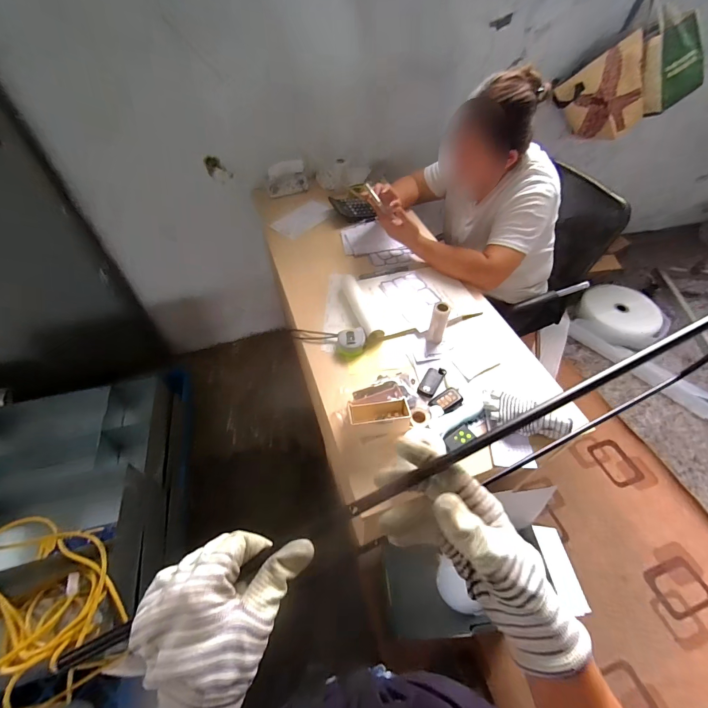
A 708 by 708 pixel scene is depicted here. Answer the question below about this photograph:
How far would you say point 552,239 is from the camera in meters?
1.137

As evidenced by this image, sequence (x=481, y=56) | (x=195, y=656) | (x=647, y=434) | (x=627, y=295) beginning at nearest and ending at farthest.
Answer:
(x=195, y=656), (x=481, y=56), (x=647, y=434), (x=627, y=295)

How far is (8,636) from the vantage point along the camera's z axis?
0.727 meters

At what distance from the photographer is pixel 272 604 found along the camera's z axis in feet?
0.761

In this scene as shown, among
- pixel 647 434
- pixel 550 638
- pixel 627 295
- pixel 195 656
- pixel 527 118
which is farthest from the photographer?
pixel 627 295

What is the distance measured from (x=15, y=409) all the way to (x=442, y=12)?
5.900 ft

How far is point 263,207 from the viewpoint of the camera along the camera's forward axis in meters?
1.265

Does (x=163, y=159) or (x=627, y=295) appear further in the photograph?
(x=627, y=295)

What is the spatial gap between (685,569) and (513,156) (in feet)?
4.594

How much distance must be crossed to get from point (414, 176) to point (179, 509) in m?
1.351

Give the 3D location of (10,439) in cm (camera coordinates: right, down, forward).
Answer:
(-105.7, 26.3, 109.2)

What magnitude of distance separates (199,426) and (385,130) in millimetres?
1309

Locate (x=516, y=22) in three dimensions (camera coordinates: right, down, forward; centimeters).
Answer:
(54.2, -110.5, 118.3)

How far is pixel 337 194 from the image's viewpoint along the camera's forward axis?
125.8 cm

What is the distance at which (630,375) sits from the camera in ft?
5.356

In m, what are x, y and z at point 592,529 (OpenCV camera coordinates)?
(0.808, 0.596, 1.204)

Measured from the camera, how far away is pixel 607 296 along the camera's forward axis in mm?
1859

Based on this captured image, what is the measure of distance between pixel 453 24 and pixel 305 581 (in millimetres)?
2044

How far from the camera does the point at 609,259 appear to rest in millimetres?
1942

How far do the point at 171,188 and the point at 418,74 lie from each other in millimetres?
961

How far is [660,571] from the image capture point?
45.41 inches

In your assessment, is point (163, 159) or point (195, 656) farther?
point (163, 159)

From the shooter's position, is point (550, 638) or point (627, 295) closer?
point (550, 638)
